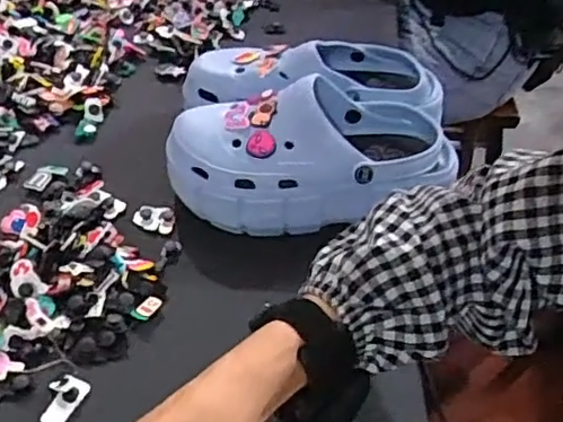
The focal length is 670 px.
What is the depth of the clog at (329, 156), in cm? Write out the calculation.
Endpoints: (175, 194), (435, 123)
True span ≈ 24.6 cm
Span in pixels = sqrt((435 - 175)^2 + (194 - 123)^2) = 270 px
Depth = focal length * true span / span in pixels = 670 * 24.6 / 270 = 61.0 cm
